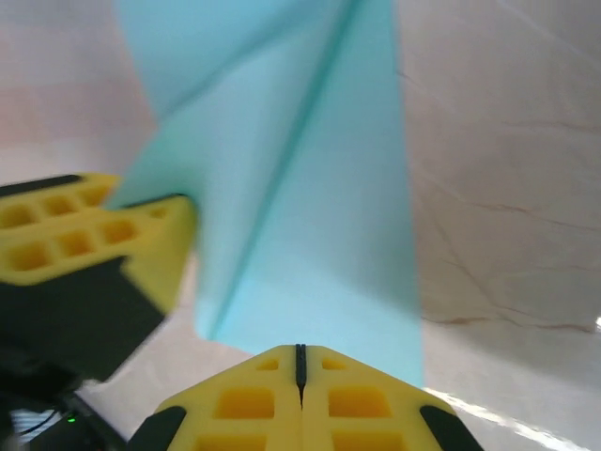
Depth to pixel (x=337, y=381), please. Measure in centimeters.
7.2
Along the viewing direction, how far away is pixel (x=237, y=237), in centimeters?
13.3
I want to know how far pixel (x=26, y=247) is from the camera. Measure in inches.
4.0
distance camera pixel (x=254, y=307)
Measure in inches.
5.7
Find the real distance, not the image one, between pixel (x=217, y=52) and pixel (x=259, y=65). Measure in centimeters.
1.8
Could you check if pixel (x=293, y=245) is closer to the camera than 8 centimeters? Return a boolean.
false
